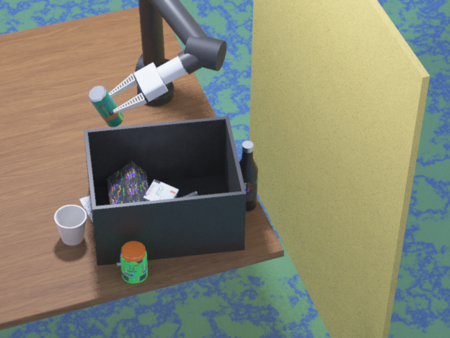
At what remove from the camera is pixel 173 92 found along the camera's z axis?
393.7 cm

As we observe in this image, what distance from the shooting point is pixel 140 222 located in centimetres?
338.0

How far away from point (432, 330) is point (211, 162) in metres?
1.263

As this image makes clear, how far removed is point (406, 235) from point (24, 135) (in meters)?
1.642

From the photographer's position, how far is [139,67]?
386.2 cm

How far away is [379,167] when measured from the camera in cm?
365.0

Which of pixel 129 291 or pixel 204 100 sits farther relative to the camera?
pixel 204 100

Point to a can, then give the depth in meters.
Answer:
(105,105), 3.535 meters

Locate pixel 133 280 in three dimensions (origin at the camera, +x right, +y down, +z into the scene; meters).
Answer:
(-0.240, 0.294, 3.416)

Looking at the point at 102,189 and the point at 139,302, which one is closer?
the point at 102,189

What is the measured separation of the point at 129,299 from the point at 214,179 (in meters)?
1.029

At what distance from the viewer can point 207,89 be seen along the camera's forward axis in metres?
5.385

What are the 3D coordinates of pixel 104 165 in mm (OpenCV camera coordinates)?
(-337, -11, 3620)

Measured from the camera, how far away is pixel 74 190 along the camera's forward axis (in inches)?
144.58

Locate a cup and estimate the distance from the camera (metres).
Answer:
(71,224), 3.552 metres

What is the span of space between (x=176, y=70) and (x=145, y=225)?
0.450 metres

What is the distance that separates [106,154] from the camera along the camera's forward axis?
3592 mm

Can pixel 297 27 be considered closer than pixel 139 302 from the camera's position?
Yes

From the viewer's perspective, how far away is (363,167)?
3776 millimetres
